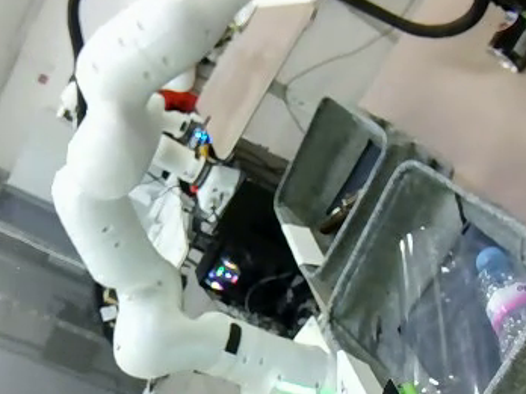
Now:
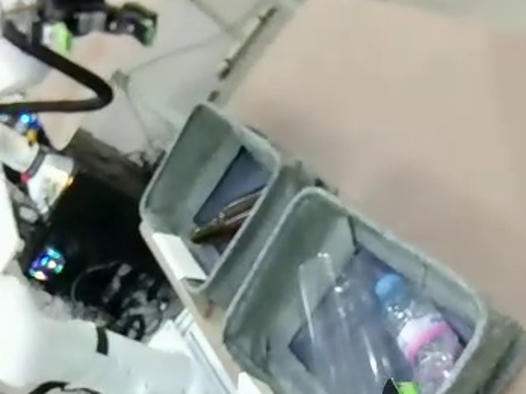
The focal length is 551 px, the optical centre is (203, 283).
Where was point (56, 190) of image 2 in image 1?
[223, 200]
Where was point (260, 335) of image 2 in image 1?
[371, 318]
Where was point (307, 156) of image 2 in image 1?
[427, 138]
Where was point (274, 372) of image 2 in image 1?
[381, 355]
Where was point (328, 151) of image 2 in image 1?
[450, 135]
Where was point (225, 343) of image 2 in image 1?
[331, 323]
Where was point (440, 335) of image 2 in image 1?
out of view
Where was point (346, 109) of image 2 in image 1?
[467, 92]
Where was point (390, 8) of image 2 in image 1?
out of view
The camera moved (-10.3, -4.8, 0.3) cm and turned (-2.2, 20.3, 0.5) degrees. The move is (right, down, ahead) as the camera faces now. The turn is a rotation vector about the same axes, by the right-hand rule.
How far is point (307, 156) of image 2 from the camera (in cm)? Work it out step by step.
Match in image 1: (427, 138)
Lens distortion: too large to triangulate
Depth by eye ≈ 82.5 cm
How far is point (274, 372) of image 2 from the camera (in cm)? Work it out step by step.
Match in image 1: (381, 355)
Lens distortion: too large to triangulate
Depth by eye ≈ 64.5 cm
